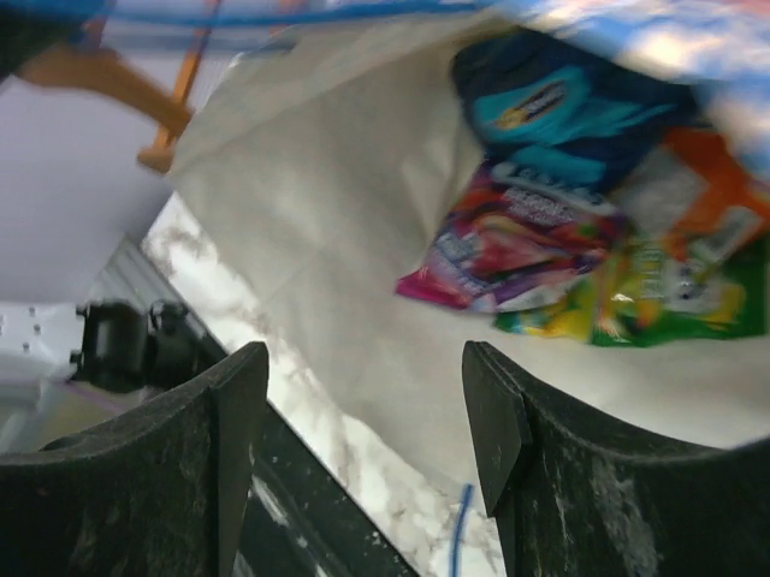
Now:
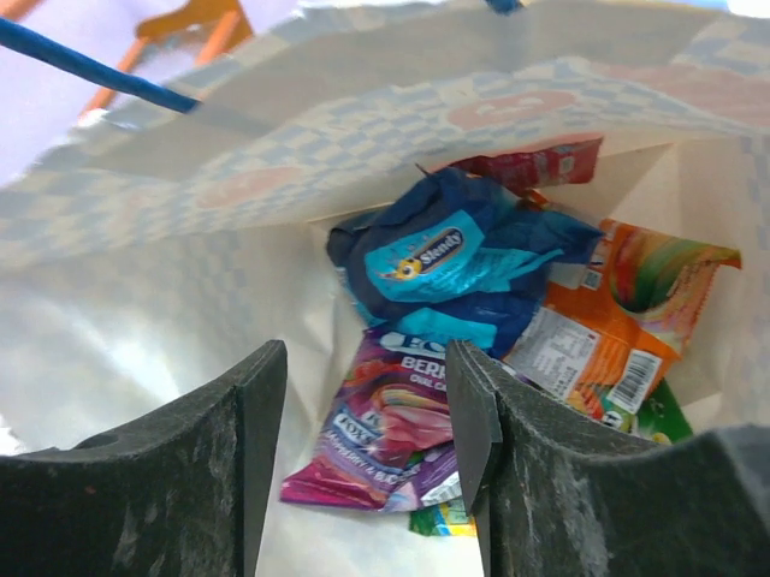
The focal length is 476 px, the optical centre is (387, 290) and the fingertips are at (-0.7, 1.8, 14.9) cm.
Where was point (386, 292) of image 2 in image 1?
[493, 133]
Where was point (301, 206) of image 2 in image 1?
[421, 39]
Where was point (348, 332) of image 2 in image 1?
[467, 157]
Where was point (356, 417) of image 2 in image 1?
[459, 237]
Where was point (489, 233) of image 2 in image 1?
[597, 84]
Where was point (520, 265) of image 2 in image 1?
[626, 113]
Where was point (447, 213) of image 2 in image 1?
[548, 71]
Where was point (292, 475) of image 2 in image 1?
[407, 276]
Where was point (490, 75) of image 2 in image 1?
out of view
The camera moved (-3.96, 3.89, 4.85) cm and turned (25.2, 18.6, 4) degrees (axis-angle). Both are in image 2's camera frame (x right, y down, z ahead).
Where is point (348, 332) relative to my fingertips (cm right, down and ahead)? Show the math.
In image 1: (467, 157)
Lens distortion: small
With the camera's turn undone = (467, 157) rotated by (-25.2, -18.6, -4) degrees = (307, 372)
Disparity in x = 307 − 348 = -41 px
Pixels from centre = 307 − 387 = -80 px
Depth = (focal length × move right − pixels from centre × move ahead) / disparity = (476 × (-3.96) − (-80) × 4.85) / (-41) = (-1884.96 − (-388)) / (-41) = -1496.96 / (-41) = 36.5 cm
Right of the camera = (x − centre x) × depth / focal length = (348 − 387) × 36.5 / 476 = -3.0 cm
Down from the camera = (y − centre y) × depth / focal length = (332 − 290) × 36.5 / 476 = 3.2 cm
Offset = (right, down, depth) − fingertips = (-3.0, 3.2, 36.5) − (-0.7, 1.8, 14.9) = (-2.3, 1.4, 21.6) cm
Would closing now pinch that exact spot? no
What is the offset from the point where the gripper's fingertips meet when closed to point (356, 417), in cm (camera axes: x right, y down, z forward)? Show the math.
In image 1: (459, 237)
Lens distortion: small
With the camera's turn undone = (459, 237) rotated by (-25.2, -18.6, -4) degrees = (304, 455)
Disparity in x = 304 − 356 = -52 px
Pixels from centre = 304 − 387 = -83 px
Depth = (focal length × move right − pixels from centre × move ahead) / disparity = (476 × (-3.96) − (-83) × 4.85) / (-52) = (-1884.96 − (-402.55)) / (-52) = -1482.41 / (-52) = 28.5 cm
Right of the camera = (x − centre x) × depth / focal length = (356 − 387) × 28.5 / 476 = -1.9 cm
Down from the camera = (y − centre y) × depth / focal length = (417 − 290) × 28.5 / 476 = 7.6 cm
Offset = (right, down, depth) − fingertips = (-1.9, 7.6, 28.5) − (-0.7, 1.8, 14.9) = (-1.2, 5.8, 13.6) cm
Would closing now pinch that exact spot? no
